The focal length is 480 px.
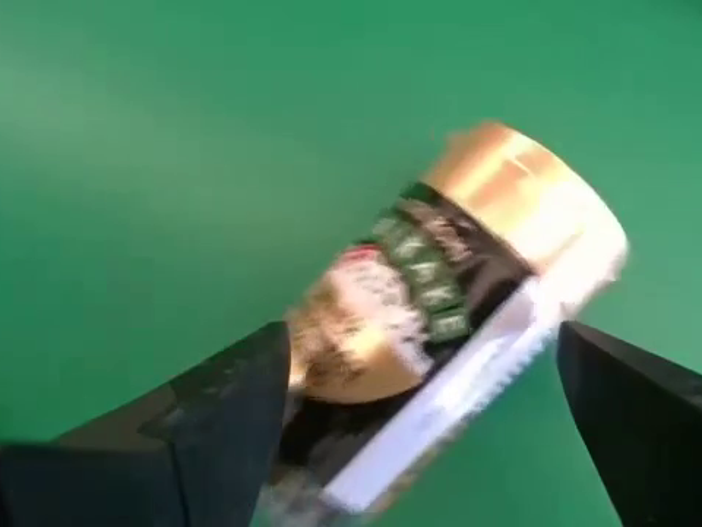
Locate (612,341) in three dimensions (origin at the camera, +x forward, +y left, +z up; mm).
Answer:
(85, -49, -15)

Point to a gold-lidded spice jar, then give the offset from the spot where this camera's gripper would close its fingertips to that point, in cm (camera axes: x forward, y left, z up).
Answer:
(432, 309), offset (-0.1, 0.0, 0.8)

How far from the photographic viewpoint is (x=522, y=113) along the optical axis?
0.17m

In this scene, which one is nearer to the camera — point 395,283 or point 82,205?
point 395,283

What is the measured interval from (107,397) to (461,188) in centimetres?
15.9

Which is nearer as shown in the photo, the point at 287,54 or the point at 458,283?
the point at 458,283

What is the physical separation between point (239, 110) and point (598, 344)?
0.15 meters

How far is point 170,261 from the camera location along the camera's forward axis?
7.41 inches

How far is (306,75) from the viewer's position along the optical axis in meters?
0.18

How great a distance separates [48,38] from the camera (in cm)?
20.1

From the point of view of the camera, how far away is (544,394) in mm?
165

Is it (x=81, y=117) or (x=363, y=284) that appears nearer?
(x=363, y=284)

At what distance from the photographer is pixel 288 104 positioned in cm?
18.5

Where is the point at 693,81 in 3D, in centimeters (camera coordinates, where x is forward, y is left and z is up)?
(16.3, -12.5, 6.6)

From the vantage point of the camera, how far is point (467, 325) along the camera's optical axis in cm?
10.6

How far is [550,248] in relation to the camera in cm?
10.5

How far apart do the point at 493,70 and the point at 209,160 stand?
11.3 cm

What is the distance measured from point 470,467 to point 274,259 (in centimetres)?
10.5
